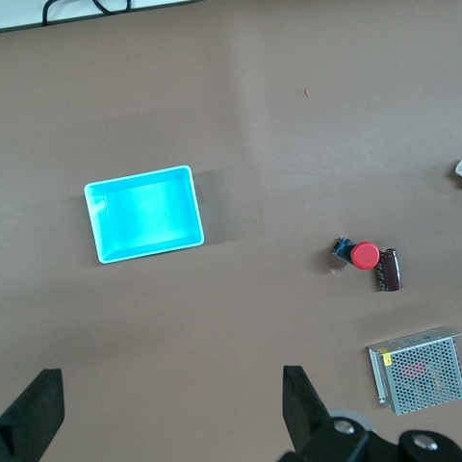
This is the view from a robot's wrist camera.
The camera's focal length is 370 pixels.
Determine the physical width of the red button near 365,252. Use a full sentence.
The red button near 365,252 measures 39 millimeters across.
Find the depth of the red button near 365,252. Use a full sentence.
The camera sees the red button near 365,252 at a depth of 500 millimeters.
